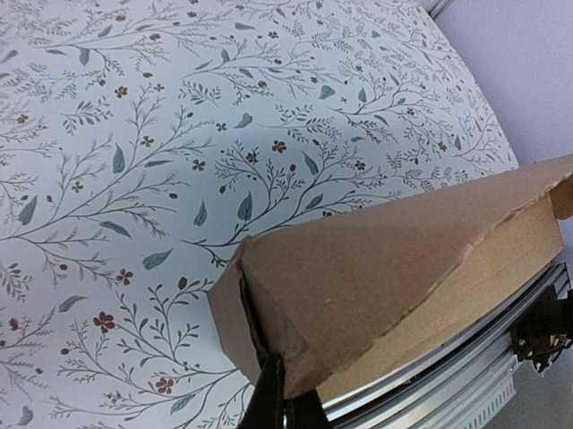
the surface at (465,71) z-depth:
22.5 inches
farther from camera (the surface at (135,71) vs the surface at (236,39)):
The surface at (236,39)
foreground pick, the surface at (460,403) vs the surface at (403,231):
The surface at (403,231)
